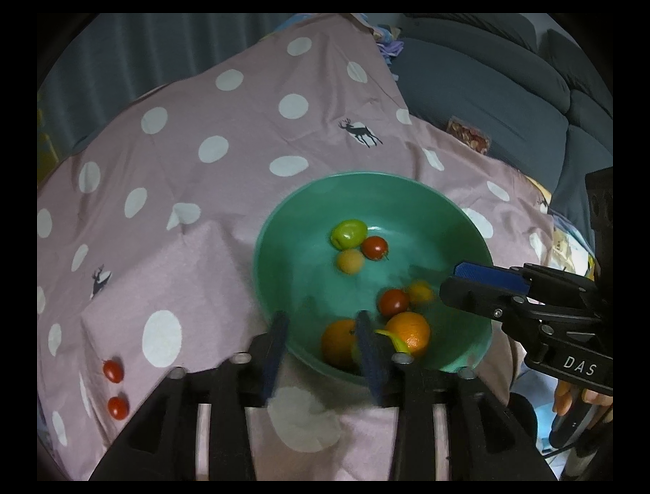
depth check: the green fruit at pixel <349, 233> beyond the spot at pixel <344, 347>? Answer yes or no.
Yes
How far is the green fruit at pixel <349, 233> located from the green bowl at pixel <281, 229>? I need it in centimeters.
Approximately 7.8 centimetres
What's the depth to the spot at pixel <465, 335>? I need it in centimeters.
Approximately 13.8 centimetres
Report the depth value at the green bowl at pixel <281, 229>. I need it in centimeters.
Approximately 20.4 centimetres
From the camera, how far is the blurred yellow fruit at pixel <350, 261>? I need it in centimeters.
Approximately 23.3 centimetres
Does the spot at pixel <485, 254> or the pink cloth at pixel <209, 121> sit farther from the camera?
The pink cloth at pixel <209, 121>
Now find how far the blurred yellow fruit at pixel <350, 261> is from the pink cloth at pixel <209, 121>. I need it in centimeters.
Approximately 44.1 centimetres
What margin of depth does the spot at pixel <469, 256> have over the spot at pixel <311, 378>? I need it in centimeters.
Approximately 3.2 centimetres
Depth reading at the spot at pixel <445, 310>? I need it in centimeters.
Approximately 19.1 centimetres
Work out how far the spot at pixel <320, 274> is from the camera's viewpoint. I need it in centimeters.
Approximately 23.9 centimetres
